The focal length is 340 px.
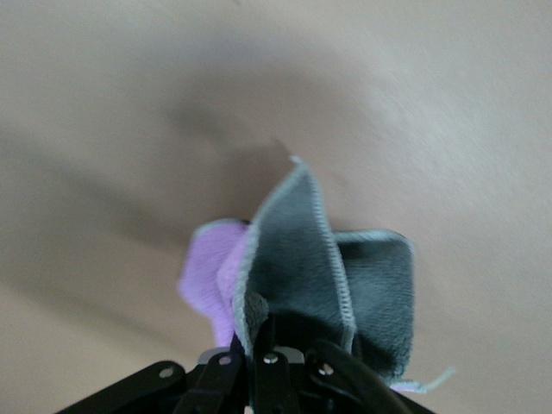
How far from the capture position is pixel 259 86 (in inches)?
6.87

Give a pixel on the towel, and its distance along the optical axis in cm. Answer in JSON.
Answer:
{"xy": [319, 267], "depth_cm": 17.9}

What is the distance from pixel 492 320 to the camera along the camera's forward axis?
0.198 metres

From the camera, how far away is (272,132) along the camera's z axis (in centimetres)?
18.1

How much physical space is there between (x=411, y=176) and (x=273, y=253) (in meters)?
0.084

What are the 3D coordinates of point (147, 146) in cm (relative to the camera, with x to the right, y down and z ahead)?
(-7.6, -3.6, 19.2)

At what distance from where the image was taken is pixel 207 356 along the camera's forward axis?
12.7cm

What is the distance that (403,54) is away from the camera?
161 mm

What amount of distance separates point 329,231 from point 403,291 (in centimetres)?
5.5

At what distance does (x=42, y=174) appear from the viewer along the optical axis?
0.207m

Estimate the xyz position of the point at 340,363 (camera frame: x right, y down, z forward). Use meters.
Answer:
(0.021, 0.052, 0.110)

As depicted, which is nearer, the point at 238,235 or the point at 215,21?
the point at 215,21

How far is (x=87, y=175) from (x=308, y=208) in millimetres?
136

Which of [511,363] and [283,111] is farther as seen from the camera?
[511,363]

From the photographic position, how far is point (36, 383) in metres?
0.266

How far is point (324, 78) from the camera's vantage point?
0.554 feet

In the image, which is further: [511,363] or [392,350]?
[511,363]

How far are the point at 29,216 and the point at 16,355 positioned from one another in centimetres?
12.4
